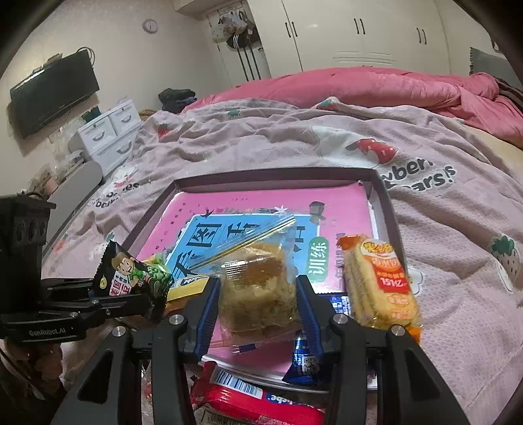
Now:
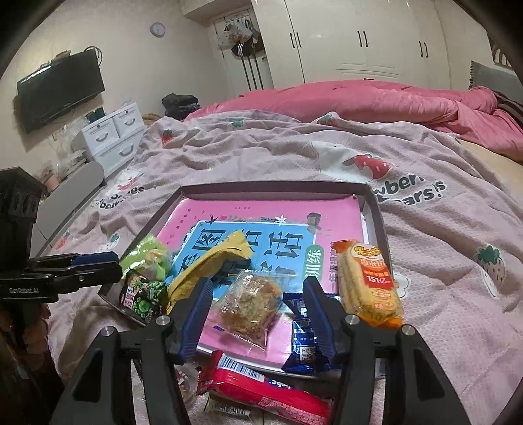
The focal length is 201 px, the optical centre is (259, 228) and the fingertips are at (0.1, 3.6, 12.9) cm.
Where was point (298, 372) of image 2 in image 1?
[300, 383]
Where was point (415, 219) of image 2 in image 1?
[426, 207]
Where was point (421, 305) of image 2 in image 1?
[436, 302]
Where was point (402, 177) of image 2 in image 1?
[410, 161]
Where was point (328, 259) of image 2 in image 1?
[333, 252]
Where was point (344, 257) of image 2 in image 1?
[352, 255]
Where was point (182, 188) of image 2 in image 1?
[176, 182]
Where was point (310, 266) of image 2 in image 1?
[314, 261]
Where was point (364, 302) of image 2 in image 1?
[380, 311]
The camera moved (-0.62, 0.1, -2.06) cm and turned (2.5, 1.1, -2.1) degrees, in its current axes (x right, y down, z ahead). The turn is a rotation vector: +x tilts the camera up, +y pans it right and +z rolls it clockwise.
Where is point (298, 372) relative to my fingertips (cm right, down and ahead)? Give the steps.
In image 1: (300, 383)
Lens distortion: too large to triangulate
Estimated depth: about 10.8 cm
Right of the camera: about 2.7 cm
Down from the camera: about 9.7 cm
From the fingertips = (right, down, depth) - fingertips = (2.7, 9.7, 10.8) - (0.1, 3.6, 12.9) = (2.6, 6.1, -2.1) cm
Would closing now pinch that exact spot? no
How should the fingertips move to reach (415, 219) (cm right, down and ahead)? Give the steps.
In image 1: (426, 207)
Lens distortion: too large to triangulate
Estimated depth: about 18.9 cm
Right of the camera: about 18.9 cm
Down from the camera: about -1.1 cm
From the fingertips = (right, down, depth) - fingertips = (18.9, -1.1, 18.9) - (0.1, 3.6, 12.9) = (18.8, -4.7, 6.0) cm
Would closing now pinch that exact spot? no
